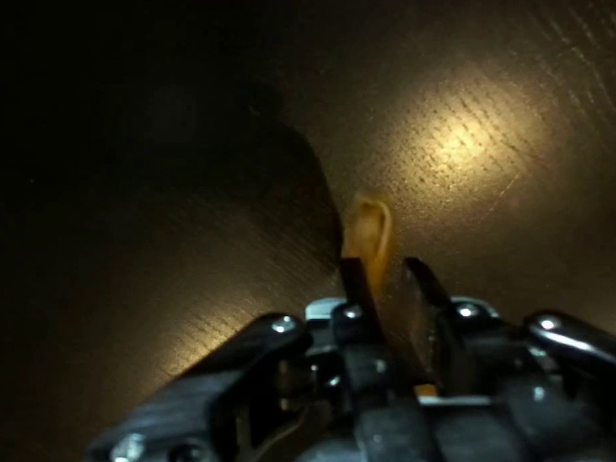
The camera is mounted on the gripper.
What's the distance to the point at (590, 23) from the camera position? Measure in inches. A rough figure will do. around 9 in
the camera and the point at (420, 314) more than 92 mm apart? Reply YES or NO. YES
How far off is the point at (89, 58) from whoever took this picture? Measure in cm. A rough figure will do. around 20 cm
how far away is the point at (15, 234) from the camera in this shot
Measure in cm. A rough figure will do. around 23 cm
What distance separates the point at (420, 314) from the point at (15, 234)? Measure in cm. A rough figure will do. around 19 cm
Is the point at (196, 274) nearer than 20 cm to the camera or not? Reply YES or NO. NO
